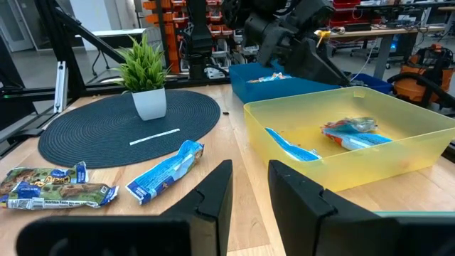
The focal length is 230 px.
will need to grip the white pot, how wide is it Answer: Around 6 cm
